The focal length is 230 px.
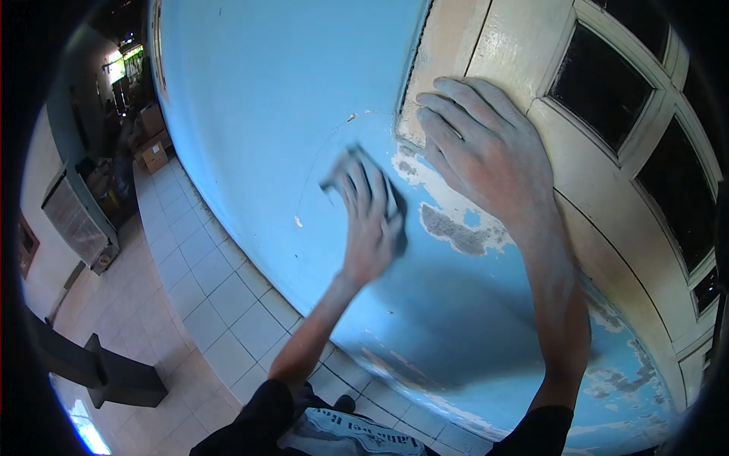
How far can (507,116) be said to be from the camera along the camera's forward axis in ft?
0.434

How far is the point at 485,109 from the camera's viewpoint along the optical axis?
0.435ft

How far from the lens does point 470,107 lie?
0.138m

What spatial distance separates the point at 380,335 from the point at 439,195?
1.877ft

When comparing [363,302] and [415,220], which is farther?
[363,302]

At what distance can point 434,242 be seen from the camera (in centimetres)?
30.1

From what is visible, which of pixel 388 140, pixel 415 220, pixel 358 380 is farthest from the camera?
pixel 358 380

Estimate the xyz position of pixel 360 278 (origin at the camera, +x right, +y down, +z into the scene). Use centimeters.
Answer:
(-2.4, 6.4, 32.2)

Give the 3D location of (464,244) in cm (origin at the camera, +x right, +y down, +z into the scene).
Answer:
(10.5, 1.3, 26.8)

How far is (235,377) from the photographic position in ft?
3.700

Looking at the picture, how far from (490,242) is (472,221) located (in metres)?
0.033

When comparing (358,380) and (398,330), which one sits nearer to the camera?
(398,330)

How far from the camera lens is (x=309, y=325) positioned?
1.029 feet

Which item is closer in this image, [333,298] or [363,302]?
[333,298]

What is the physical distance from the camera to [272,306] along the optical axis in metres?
1.403

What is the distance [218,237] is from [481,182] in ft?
6.622

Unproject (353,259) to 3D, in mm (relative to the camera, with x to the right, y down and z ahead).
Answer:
(-34, 36, 325)

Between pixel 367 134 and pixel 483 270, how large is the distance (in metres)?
0.220

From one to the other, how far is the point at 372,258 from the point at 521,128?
0.785 ft

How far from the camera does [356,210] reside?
32.5 cm

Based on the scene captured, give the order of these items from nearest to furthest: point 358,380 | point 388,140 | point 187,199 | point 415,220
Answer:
1. point 388,140
2. point 415,220
3. point 358,380
4. point 187,199

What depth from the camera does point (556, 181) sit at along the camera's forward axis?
15.4 centimetres

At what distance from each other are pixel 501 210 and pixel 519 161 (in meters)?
0.043
